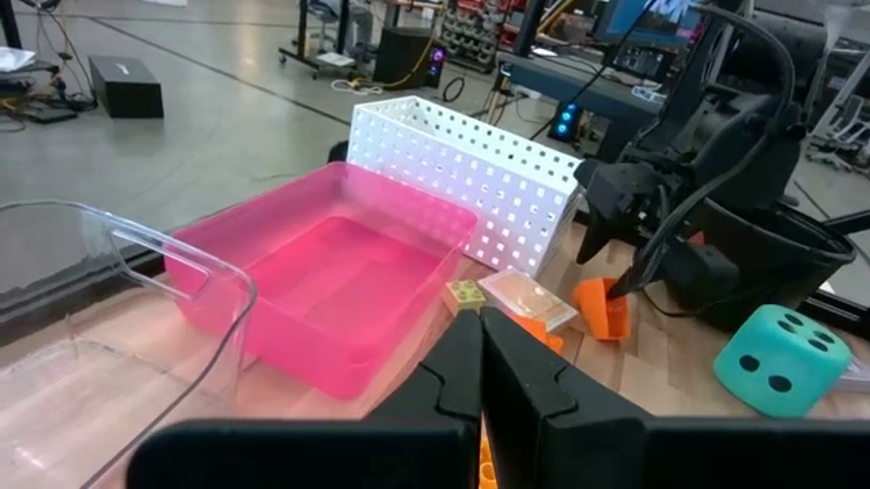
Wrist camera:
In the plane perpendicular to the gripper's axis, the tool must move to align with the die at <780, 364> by 303 mm to the right and 181 mm down.
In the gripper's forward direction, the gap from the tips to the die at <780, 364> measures 244 mm.
